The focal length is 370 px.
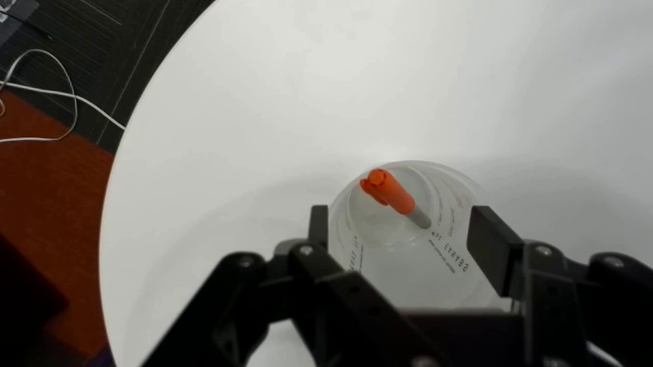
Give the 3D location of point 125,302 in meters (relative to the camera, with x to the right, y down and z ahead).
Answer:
(-0.180, 0.104, 0.330)

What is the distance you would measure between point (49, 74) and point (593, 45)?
1.26 meters

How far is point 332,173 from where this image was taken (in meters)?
0.30

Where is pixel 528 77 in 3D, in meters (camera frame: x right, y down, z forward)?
(0.145, -0.078, 0.273)

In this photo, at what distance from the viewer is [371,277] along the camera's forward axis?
0.30m

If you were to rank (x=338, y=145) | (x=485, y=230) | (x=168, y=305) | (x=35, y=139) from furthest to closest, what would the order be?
(x=35, y=139), (x=168, y=305), (x=338, y=145), (x=485, y=230)

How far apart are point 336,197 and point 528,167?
0.15 m

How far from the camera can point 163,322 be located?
0.33 m

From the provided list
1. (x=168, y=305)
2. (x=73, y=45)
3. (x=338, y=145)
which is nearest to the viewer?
(x=338, y=145)

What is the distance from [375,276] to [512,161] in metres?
0.14

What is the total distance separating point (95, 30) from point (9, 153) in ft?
1.54

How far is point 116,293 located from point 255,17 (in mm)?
264

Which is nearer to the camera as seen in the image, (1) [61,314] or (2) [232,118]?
(2) [232,118]

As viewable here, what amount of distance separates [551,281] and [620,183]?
24.0 centimetres

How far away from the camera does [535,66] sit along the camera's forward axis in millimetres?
272

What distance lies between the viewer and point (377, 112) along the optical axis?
287mm

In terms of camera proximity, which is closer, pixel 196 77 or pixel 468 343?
pixel 468 343

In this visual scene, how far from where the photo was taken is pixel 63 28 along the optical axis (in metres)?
1.01

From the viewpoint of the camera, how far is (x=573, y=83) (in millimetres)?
271

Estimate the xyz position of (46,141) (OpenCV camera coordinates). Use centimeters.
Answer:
(-82.6, -12.6, 109.0)

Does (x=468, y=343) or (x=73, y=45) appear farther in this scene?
(x=73, y=45)

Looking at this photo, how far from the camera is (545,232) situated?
0.29 m

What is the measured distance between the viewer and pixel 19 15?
1.02 m
